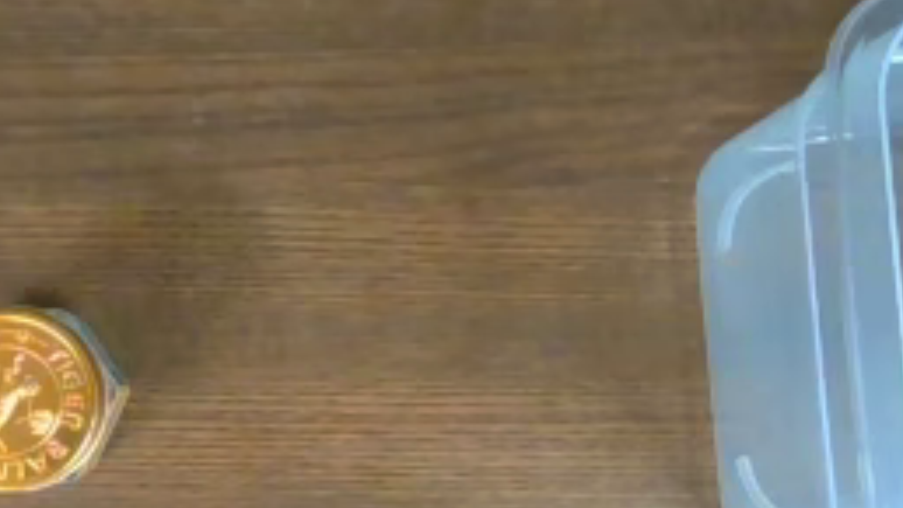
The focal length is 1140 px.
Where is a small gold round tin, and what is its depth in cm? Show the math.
Pixel: (19, 387)
Edges: (22, 310), (22, 492)
Apparent size = 492 − 310 = 182 px
Real size ≈ 3.8 cm
Distance from the camera = focal length × real size / apparent size = 1140 × 3.8 / 182 = 23.8 cm
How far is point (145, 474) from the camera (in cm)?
29.1
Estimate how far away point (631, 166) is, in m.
0.302
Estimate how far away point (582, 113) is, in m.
0.302
